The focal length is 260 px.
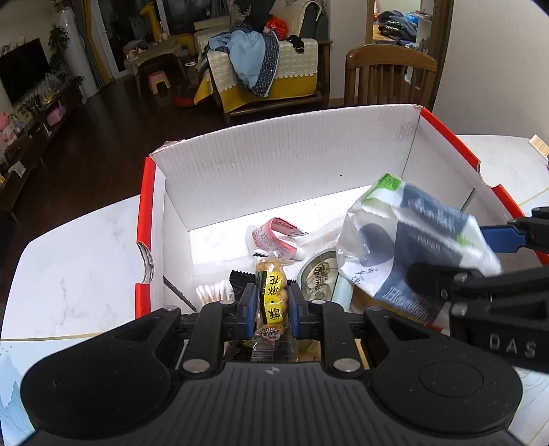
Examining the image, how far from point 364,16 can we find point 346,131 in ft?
6.122

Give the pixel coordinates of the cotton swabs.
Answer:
(214, 292)

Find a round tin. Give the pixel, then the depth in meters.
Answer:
[319, 274], 0.188 meters

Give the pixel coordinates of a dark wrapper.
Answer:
[240, 278]

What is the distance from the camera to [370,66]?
0.734 m

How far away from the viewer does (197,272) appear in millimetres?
248

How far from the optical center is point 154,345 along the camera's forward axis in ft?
0.213

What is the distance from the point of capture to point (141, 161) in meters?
1.619

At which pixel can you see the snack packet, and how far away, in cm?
(273, 302), 13.9 cm

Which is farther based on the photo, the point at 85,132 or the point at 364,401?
the point at 85,132

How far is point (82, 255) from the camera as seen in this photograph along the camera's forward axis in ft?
0.890

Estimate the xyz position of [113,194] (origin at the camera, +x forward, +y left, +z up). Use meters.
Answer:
(1.444, 1.032, 0.221)

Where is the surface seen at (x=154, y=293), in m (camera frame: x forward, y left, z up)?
(0.134, 0.067, -0.037)

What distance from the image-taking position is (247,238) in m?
0.268

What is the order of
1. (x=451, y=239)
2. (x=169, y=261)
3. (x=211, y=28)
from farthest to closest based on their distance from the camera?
(x=211, y=28) → (x=169, y=261) → (x=451, y=239)

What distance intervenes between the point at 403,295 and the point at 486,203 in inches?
5.02

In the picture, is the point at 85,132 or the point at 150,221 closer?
the point at 150,221

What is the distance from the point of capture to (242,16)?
204.7cm

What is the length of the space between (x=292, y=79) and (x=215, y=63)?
0.516 meters

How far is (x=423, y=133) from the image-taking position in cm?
23.0

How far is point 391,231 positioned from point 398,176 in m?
0.196
